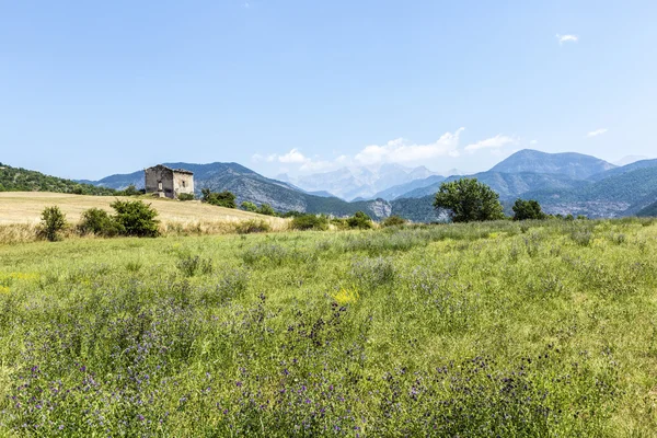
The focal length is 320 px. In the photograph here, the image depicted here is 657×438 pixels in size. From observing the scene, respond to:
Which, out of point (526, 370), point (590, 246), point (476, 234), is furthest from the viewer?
point (476, 234)

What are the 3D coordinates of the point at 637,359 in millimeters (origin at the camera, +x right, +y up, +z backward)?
(4078, -1855, -4172)

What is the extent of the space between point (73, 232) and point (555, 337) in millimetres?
28124

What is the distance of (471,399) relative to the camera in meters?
3.18

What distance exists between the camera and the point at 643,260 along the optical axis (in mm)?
8320

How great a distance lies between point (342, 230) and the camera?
31.5 m

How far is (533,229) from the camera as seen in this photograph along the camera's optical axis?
57.2 feet

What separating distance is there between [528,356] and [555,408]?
1.21m

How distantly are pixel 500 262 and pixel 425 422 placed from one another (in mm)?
7574

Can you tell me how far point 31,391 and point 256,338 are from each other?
264 cm

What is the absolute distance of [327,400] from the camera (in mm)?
3236

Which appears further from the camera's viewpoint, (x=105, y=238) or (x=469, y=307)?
(x=105, y=238)

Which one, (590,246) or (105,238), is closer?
(590,246)

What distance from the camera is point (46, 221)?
21266mm

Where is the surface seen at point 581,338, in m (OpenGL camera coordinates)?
(3.83, -1.81, -4.78)

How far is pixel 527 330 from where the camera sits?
16.9ft

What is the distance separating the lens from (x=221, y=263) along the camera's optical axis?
1188 centimetres

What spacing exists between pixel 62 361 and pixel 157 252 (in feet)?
41.1

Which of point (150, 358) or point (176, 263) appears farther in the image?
point (176, 263)

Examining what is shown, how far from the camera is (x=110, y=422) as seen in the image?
9.37 feet

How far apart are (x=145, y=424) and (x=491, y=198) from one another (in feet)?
217

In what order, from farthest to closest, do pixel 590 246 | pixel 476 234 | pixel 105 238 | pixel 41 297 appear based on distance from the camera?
pixel 105 238
pixel 476 234
pixel 590 246
pixel 41 297

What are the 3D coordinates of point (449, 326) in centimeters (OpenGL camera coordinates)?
(209, -187, -548)
